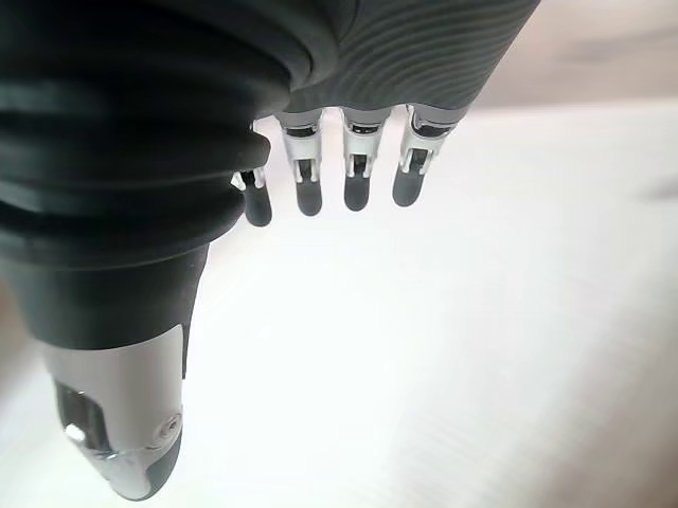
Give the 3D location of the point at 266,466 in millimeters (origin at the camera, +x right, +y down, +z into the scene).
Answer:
(-59, 206, 353)

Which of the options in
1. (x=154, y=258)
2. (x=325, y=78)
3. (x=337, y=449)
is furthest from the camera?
(x=337, y=449)

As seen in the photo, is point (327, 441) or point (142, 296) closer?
point (142, 296)

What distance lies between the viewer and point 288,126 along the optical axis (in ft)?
0.49

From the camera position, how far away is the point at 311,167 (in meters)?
0.18

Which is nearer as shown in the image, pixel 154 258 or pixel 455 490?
pixel 154 258

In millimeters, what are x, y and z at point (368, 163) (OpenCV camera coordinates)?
(24, -57, 178)

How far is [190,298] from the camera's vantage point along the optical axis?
79 mm

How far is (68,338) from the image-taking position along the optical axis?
0.07m

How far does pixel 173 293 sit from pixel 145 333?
0.01m

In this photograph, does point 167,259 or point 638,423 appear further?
point 638,423

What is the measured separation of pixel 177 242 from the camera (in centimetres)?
6.1

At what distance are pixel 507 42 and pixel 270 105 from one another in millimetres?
63

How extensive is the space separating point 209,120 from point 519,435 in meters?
0.32

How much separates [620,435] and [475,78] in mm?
293

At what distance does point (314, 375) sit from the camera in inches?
14.67

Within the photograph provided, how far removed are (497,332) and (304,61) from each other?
1.015 ft

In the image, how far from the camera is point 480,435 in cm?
28.2

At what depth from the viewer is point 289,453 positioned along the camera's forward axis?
34.7 cm

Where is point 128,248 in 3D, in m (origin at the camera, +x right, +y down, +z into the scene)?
(-0.033, -0.004, 0.057)

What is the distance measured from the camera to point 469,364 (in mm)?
307

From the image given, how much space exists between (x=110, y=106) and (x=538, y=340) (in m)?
0.34

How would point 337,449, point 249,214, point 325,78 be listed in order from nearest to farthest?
point 325,78 < point 249,214 < point 337,449
